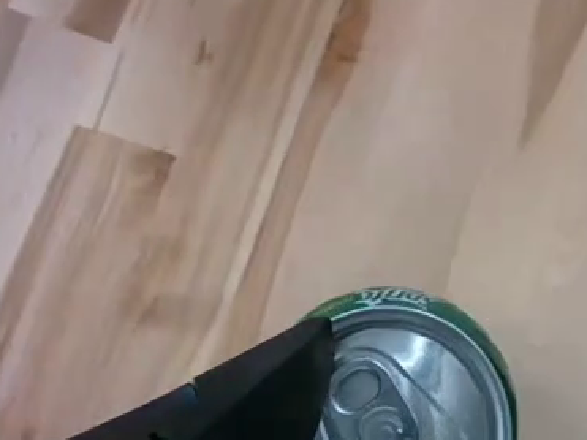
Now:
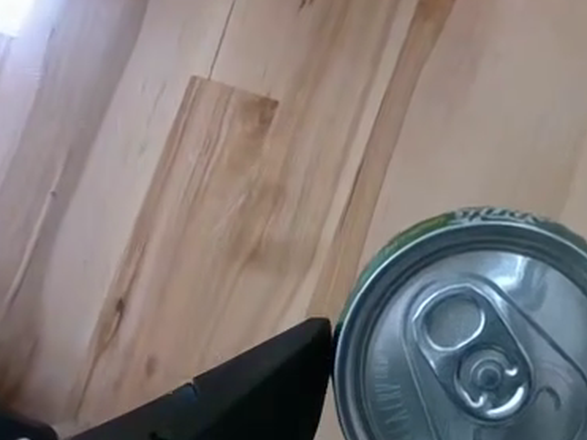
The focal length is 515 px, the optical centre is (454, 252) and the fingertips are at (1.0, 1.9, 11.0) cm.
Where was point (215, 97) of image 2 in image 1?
[103, 149]
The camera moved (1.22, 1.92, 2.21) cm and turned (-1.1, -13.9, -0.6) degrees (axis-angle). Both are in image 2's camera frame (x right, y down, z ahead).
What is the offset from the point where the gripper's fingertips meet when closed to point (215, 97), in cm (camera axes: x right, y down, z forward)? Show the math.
Match in image 1: (103, 149)
Lens distortion: small
Corrected for the turn = (103, 149) rotated by (1.1, 13.9, 0.6) degrees = (263, 149)
Shift in y = 149 - 97 = 52 px
Pixels from centre = 149 - 252 = -103 px
Depth = (focal length * move down - pixels from centre * move ahead) / shift = (515 * 1.92 - (-103) * 2.21) / 52 = (988.8 - (-227.63)) / 52 = 1216.43 / 52 = 23.4 cm
Right of the camera ~ -11.0 cm
Down from the camera ~ -7.2 cm
From the fingertips = (right, down, depth) - fingertips = (-11.0, -7.2, 23.4) - (1.0, 1.9, 11.0) = (-12.0, -9.1, 12.4) cm
Would the fingertips close on that exact spot? no
